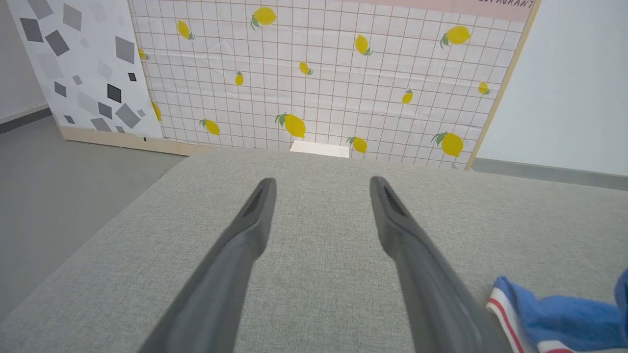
| farther one between the spot at column 315, row 55 and the spot at column 327, row 334 | spot at column 315, row 55 |
| camera-to-lemon-print panel at column 319, row 73 distance (mm) | 760 |
| the spot at column 304, row 245 depth estimate (mm) | 234 |
